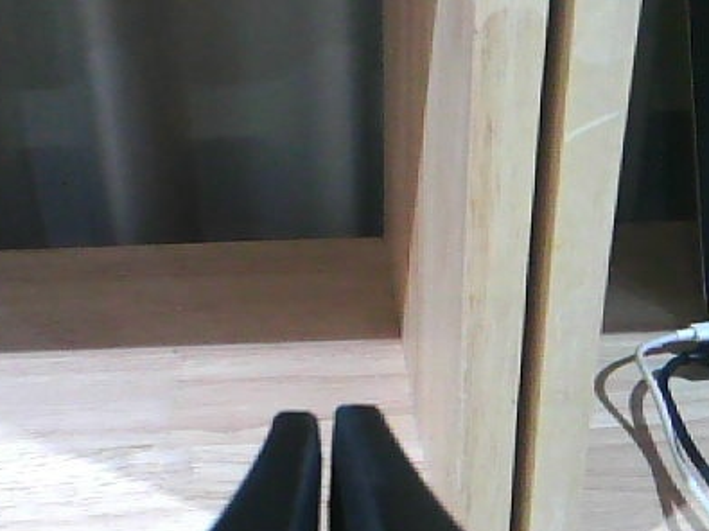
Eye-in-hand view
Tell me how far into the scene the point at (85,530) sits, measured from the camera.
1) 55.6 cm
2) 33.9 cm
2

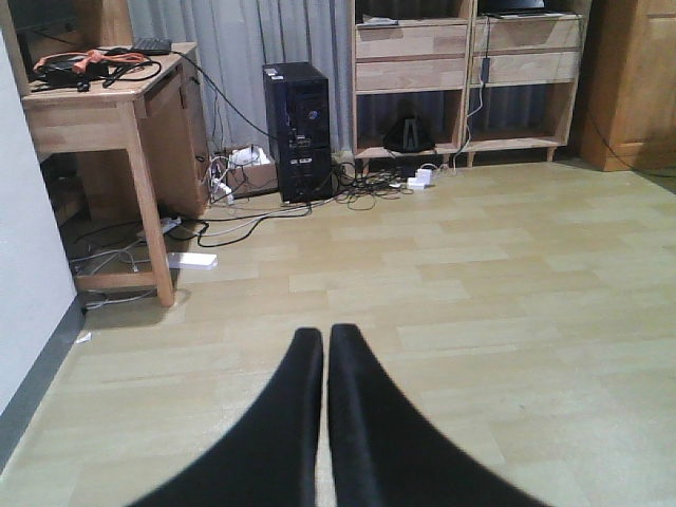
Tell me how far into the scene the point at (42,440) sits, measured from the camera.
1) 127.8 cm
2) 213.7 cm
1

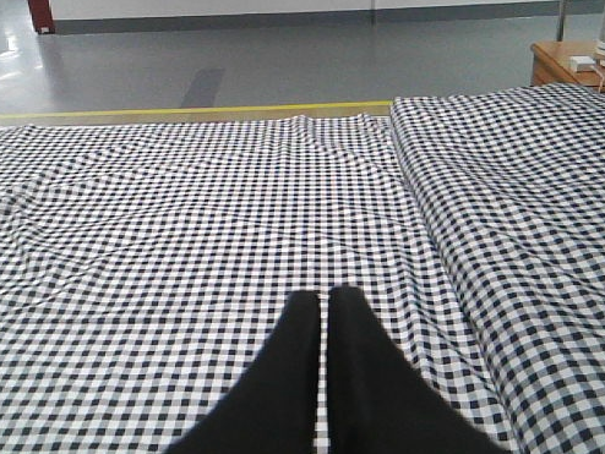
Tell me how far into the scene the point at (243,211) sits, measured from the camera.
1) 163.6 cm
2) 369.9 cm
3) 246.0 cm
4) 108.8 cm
4

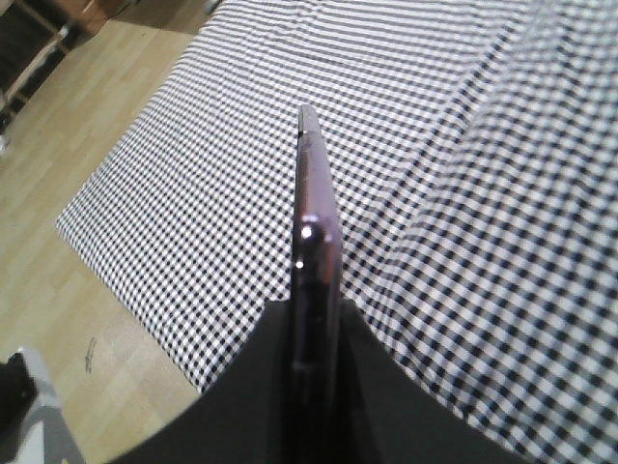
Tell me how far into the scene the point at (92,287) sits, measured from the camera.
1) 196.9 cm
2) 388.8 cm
1

